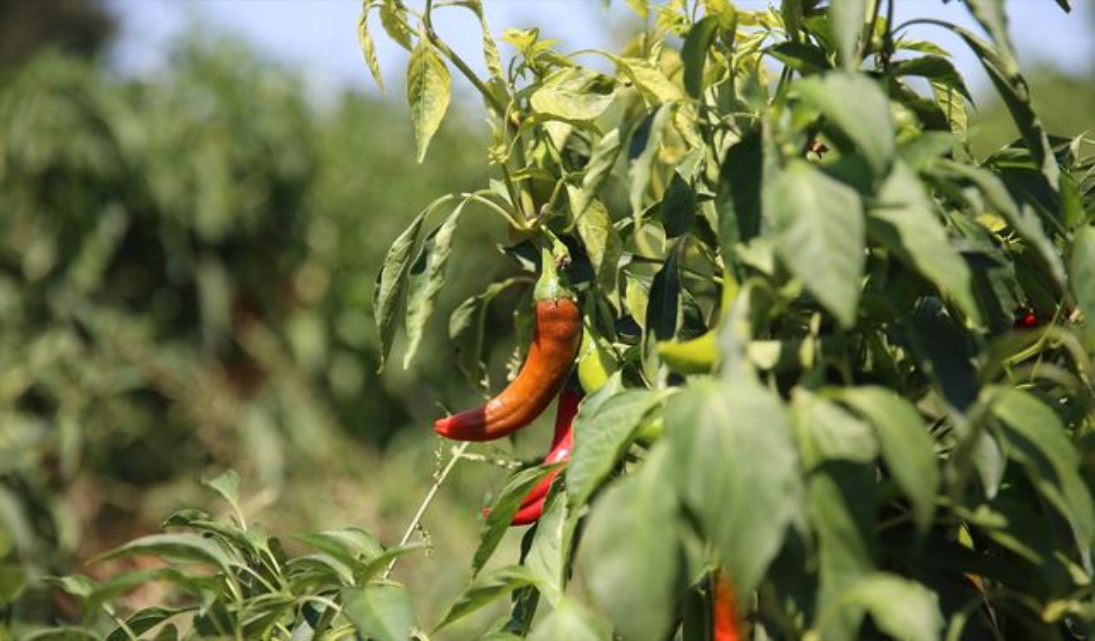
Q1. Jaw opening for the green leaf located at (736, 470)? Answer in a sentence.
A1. The green leaf located at (736, 470) has a width of 0.2 feet.

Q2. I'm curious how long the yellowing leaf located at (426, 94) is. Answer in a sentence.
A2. The actual length of the yellowing leaf located at (426, 94) is close to 0.2 feet.

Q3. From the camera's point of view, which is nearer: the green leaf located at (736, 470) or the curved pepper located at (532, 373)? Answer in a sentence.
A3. Of the green leaf located at (736, 470) and the curved pepper located at (532, 373), nearest the camera position is the green leaf.

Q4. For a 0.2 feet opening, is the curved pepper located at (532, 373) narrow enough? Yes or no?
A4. Yes

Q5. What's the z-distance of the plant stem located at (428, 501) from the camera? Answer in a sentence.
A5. The z-distance from the camera to the plant stem located at (428, 501) is 4.3 feet.

